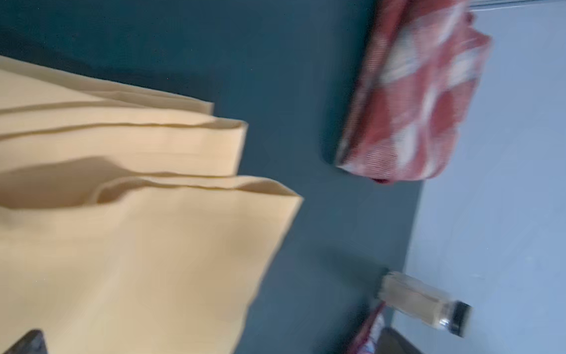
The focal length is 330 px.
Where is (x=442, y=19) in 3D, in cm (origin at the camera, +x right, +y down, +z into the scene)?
(14.5, -14.0, 35.2)

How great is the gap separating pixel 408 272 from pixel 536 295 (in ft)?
0.555

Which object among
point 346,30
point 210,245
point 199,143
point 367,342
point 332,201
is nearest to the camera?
point 199,143

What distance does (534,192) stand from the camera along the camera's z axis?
1.966 ft

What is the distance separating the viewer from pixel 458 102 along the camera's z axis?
49.6cm

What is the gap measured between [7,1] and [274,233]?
0.179 m

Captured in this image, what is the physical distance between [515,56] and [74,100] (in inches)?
26.35

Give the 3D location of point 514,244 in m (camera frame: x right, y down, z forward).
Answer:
(0.344, 0.095, 0.612)

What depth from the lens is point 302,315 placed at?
368 millimetres

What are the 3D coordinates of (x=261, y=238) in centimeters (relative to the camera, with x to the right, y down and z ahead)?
(-1.6, 3.6, 21.3)

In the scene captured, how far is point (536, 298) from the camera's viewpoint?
602 millimetres

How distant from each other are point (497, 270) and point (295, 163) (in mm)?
478

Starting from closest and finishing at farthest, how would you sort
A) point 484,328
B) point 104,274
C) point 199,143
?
point 104,274, point 199,143, point 484,328

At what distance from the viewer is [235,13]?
210mm

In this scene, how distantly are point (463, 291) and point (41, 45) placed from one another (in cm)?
69.2

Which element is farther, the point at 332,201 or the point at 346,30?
the point at 332,201

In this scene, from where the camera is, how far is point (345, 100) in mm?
348

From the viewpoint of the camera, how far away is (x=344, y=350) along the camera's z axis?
487mm

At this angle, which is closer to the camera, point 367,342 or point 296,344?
point 296,344

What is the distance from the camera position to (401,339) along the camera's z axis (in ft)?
0.316

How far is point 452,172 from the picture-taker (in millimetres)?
646

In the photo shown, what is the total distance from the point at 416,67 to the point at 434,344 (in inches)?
19.85

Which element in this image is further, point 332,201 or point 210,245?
point 332,201
